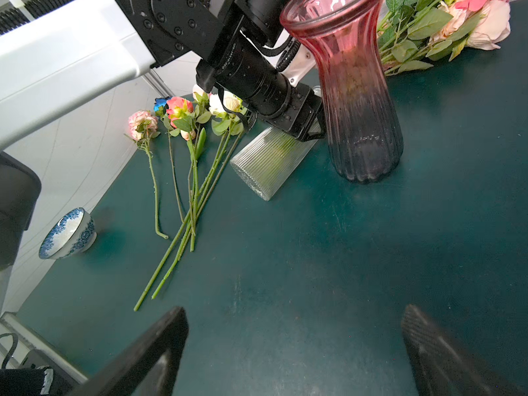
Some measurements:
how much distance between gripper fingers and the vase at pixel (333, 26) 20.2 centimetres.
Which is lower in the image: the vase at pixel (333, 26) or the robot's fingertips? The robot's fingertips.
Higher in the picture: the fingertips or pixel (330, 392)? The fingertips.
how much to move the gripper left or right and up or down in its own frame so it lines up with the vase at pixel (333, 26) Right by 3.3 centimetres, up by 12.1 centimetres.
